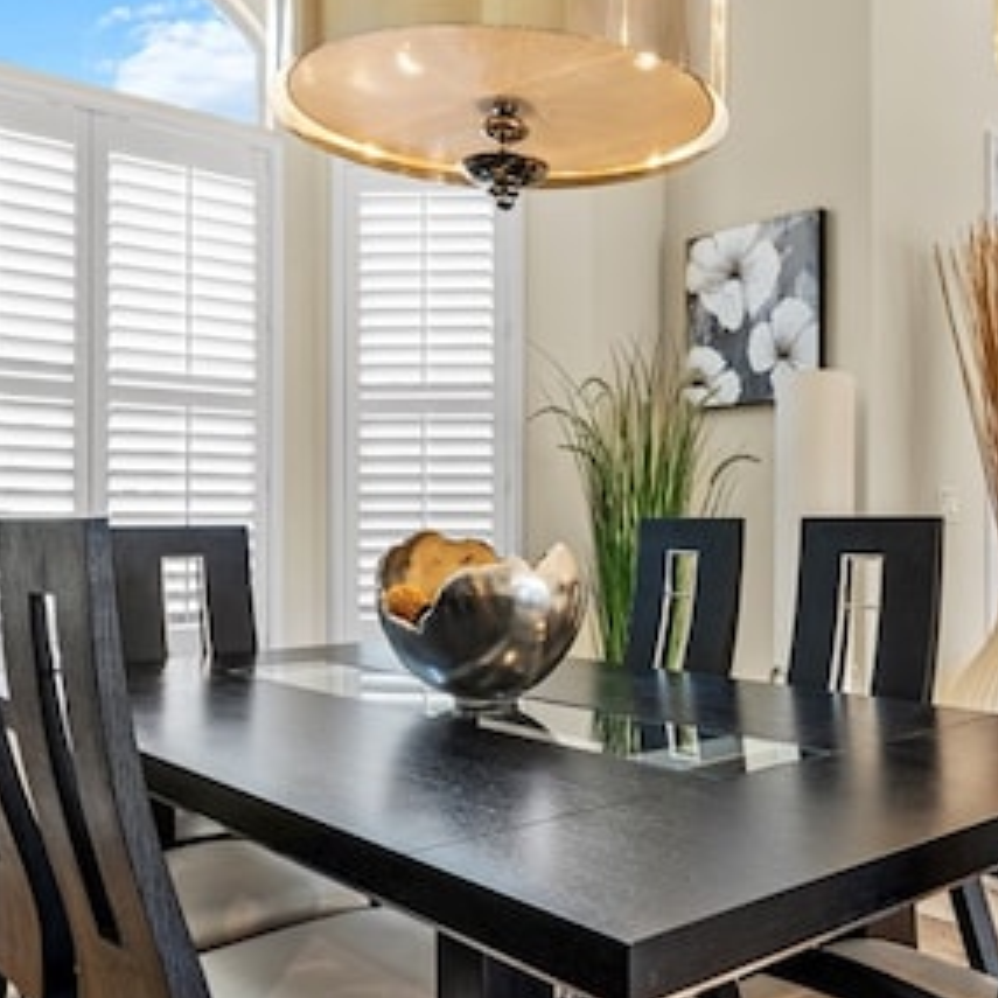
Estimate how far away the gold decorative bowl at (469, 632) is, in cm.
192.8
